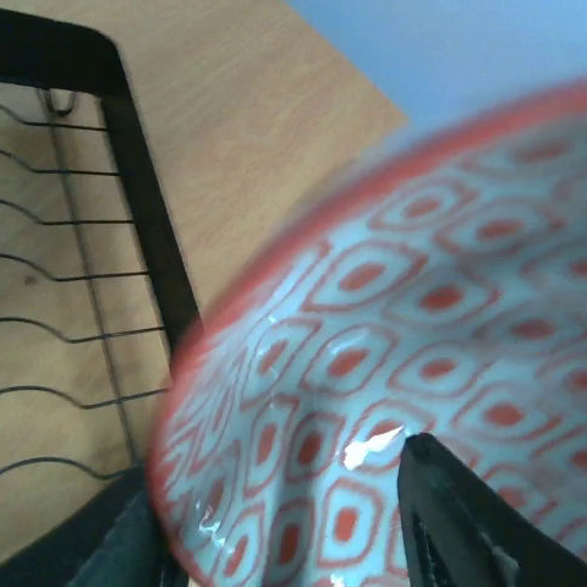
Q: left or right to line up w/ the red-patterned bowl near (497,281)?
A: Right.
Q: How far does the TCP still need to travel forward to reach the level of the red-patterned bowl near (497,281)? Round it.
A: 4 cm.
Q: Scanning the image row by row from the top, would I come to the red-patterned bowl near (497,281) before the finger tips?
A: Yes.
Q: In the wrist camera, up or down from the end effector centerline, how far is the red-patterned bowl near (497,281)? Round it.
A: 2 cm up.
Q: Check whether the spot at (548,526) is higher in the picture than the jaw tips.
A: No.
